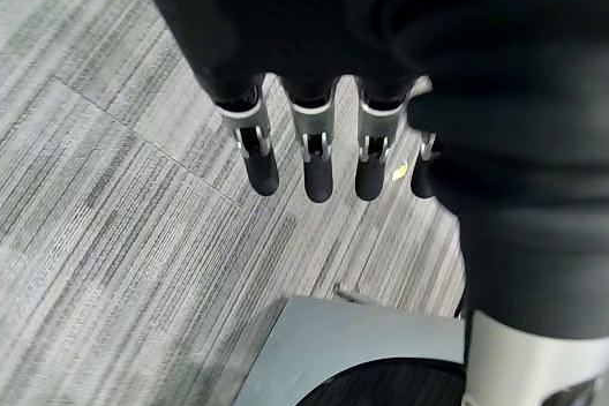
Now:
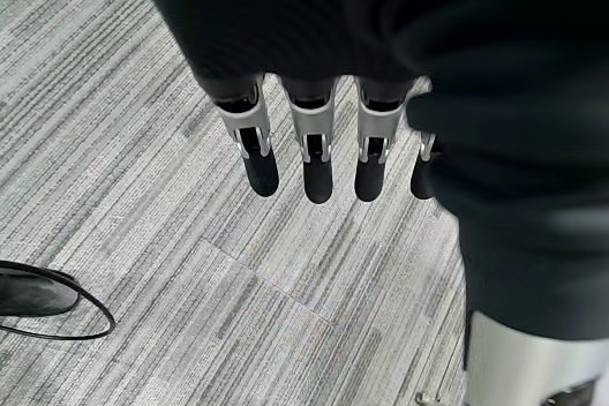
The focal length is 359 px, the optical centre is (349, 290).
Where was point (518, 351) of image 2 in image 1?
on the gripper
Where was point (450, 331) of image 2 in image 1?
[371, 223]
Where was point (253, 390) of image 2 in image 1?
[141, 270]
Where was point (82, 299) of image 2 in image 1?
out of view
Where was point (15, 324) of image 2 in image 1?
out of view
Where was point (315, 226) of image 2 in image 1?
hidden
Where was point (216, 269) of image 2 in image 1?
[77, 119]
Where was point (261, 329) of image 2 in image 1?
[145, 200]
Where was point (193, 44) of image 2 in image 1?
on the gripper
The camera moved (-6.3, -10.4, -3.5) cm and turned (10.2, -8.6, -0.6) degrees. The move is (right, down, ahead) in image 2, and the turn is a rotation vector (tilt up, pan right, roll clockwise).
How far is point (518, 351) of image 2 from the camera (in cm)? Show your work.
Same point in image 1: it moves with the camera, so can't triangulate
Depth by eye ≈ 7.5 cm
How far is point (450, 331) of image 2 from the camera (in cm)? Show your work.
Same point in image 1: (371, 223)
Lens distortion: small
Without the rotation = (371, 223) rotated by (-10.2, 8.6, 0.6) degrees = (426, 288)
Shift in y = 288 − 331 = -43 px
Pixels from centre = 288 − 290 = -2 px
Depth = (focal length × move down − pixels from centre × move ahead) / shift = (359 × (-10.4) − (-2) × (-3.5)) / (-43) = (-3733.6 − 7) / (-43) = -3740.6 / (-43) = 87.0 cm
